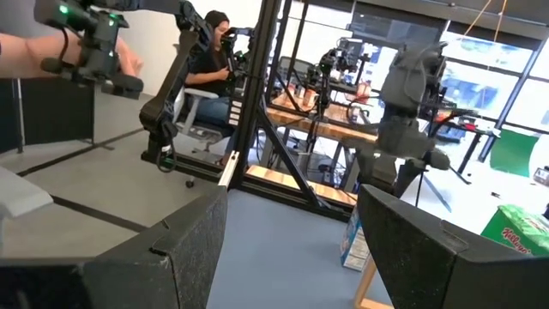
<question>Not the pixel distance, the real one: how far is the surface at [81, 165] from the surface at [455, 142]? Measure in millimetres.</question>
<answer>4877 mm</answer>
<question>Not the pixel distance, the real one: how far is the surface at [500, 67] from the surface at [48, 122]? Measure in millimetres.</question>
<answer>5701 mm</answer>
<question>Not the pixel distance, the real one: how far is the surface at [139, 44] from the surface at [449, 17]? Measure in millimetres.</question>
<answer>4568 mm</answer>
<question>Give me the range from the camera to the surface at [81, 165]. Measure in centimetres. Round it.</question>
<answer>227 cm</answer>
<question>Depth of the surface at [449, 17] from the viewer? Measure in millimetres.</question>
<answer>4064 mm</answer>
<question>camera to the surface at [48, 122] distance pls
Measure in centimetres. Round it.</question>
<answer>233 cm</answer>
